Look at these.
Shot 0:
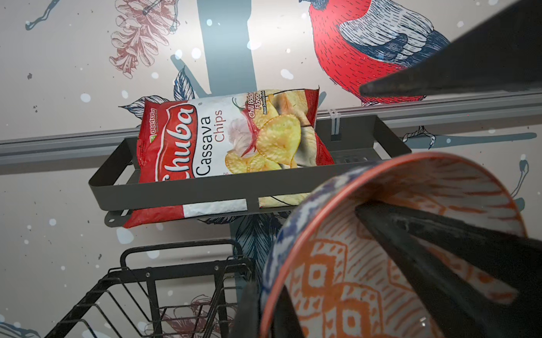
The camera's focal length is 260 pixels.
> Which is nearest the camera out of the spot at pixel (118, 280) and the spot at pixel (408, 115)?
The spot at pixel (118, 280)
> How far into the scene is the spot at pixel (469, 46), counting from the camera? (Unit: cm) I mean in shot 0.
5.9 centimeters
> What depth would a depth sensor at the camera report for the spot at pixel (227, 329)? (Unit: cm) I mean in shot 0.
39.7 centimeters
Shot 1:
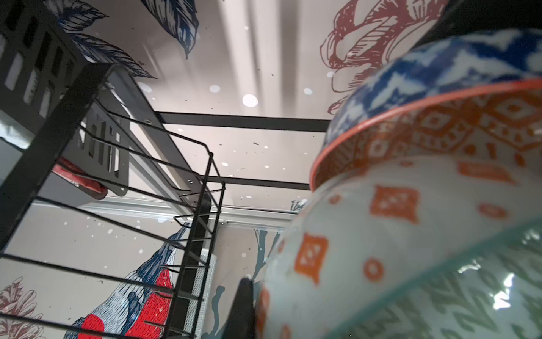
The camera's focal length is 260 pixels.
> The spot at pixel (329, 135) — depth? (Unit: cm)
9.8 centimeters
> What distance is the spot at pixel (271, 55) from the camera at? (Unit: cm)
28.4 centimeters
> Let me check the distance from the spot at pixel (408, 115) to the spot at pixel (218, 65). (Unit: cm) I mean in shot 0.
33.1 centimeters
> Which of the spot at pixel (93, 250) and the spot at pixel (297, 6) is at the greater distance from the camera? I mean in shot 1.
The spot at pixel (93, 250)
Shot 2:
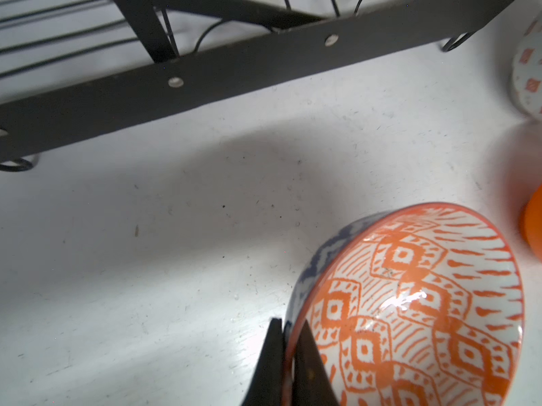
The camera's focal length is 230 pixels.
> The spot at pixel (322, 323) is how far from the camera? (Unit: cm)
12.4 centimeters
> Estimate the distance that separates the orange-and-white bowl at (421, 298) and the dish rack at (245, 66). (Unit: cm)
17.1 centimeters
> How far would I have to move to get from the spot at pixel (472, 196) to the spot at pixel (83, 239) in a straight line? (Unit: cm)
32.5 centimeters
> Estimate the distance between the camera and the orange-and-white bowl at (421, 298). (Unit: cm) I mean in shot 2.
13.2 centimeters
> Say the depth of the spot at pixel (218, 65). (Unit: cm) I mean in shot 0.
45.2 centimeters
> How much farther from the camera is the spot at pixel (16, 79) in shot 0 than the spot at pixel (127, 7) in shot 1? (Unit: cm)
18.1 centimeters
